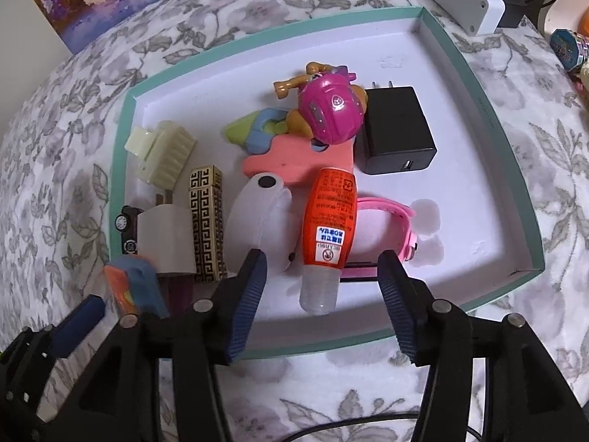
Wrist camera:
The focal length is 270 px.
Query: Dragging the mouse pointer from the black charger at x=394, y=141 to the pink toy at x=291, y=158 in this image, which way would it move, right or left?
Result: left
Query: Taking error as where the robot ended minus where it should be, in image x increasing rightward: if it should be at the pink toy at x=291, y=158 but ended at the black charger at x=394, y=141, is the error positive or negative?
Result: positive
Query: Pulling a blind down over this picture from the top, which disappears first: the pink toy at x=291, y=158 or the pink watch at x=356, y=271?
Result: the pink toy
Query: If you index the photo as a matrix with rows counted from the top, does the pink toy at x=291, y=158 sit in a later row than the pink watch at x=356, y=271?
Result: no
